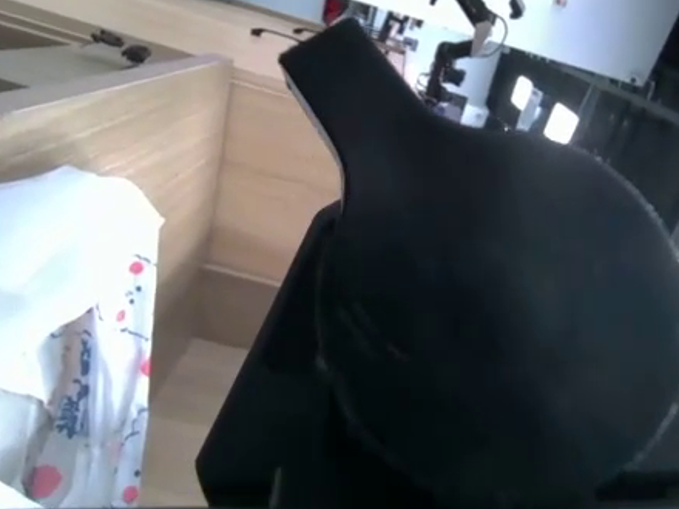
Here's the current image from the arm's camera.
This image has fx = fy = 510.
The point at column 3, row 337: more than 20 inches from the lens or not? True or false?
false

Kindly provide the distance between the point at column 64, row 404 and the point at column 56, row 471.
The distance separating the point at column 64, row 404 and the point at column 56, row 471 is roughly 2.3 inches.

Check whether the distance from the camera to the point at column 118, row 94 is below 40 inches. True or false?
true

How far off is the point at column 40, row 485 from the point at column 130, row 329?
distance from the point at column 130, row 329 to the point at column 40, row 485 is roughly 6.0 inches

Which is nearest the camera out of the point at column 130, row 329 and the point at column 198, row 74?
Of the point at column 130, row 329 and the point at column 198, row 74, the lower depth value goes to the point at column 130, row 329.

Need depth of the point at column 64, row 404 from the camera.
From the lens, the point at column 64, row 404 is about 18.6 inches away.

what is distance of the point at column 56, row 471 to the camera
The point at column 56, row 471 lies at roughly 18.7 inches from the camera.

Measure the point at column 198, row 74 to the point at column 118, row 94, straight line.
A straight line from the point at column 198, row 74 to the point at column 118, row 94 would be 7.2 inches long.

